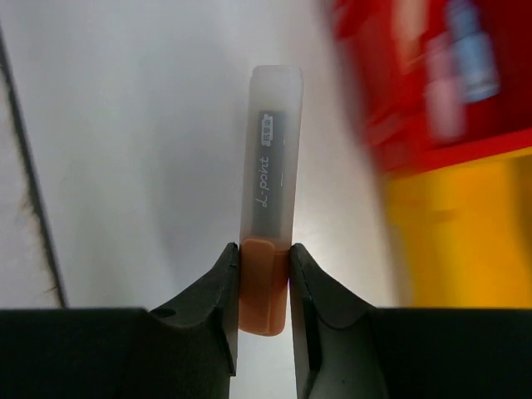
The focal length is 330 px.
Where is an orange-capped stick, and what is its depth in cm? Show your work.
Location: (276, 86)
Edge pixels: (259, 334), (277, 66)
Apparent span = √((277 − 259)² + (334 − 66)²) = 269 px
Physical span ≈ 10.8 cm
Depth = focal length × physical span ÷ apparent span = 330 × 10.8 ÷ 269 = 13.2 cm
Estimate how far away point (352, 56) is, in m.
0.25
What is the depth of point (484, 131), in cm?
24.9
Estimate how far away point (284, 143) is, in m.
0.13
